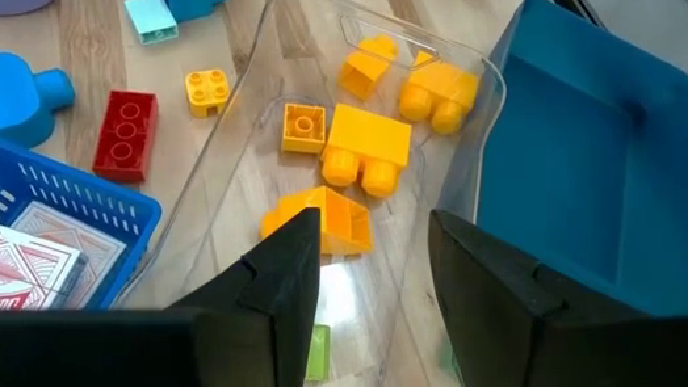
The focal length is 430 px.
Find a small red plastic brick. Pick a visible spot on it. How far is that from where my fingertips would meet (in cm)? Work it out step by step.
Where the fingertips would meet: at (378, 227), depth ≈ 10.9 cm
Small red plastic brick: at (128, 130), depth ≈ 30.5 cm
Ahead = object depth - fingertip depth = 30.5 - 10.9 = 19.6 cm
Right of the fingertips ≈ -16.1 cm
Down from the fingertips ≈ -3.6 cm
Distance = sqrt(ahead^2 + right^2 + down^2) = sqrt(19.6^2 + (-16.1)^2 + (-3.6)^2) = 25.6 cm
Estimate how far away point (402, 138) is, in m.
0.338
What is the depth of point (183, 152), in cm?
32.8
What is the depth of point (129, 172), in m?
0.290
